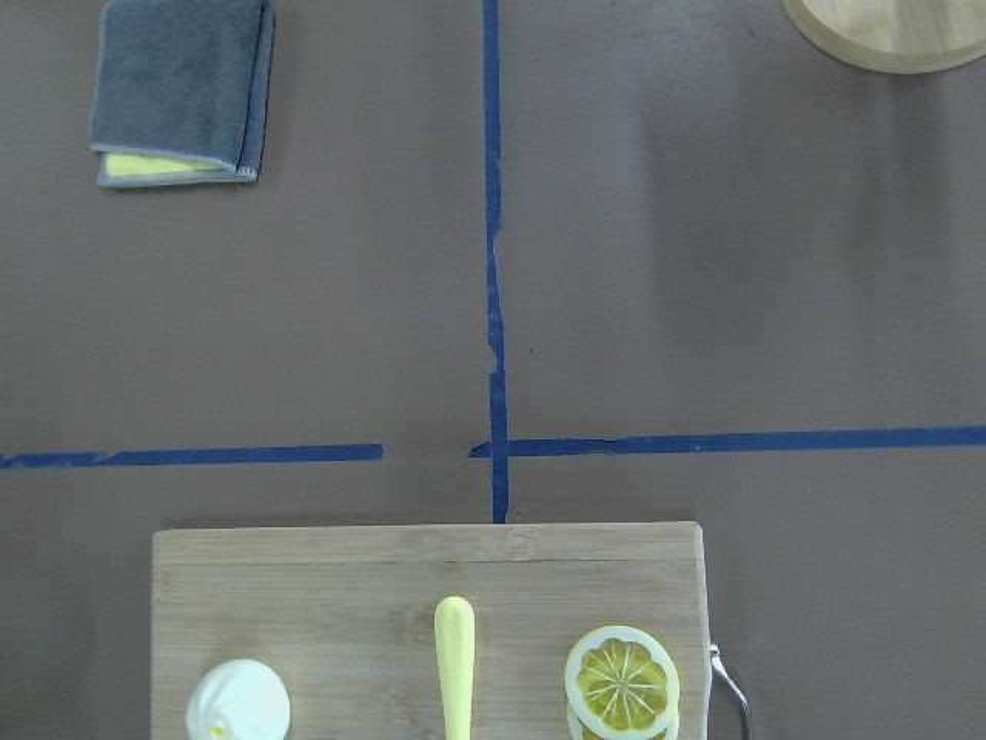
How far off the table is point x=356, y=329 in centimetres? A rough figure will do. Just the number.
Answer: 0
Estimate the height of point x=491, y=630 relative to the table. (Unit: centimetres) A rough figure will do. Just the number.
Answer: 2
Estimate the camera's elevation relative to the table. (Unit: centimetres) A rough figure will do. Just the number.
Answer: 42
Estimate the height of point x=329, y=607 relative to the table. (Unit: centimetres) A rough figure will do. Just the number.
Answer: 2
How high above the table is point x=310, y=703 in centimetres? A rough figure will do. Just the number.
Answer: 2
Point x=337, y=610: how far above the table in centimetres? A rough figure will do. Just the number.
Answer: 2
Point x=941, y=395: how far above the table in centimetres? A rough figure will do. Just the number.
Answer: 0
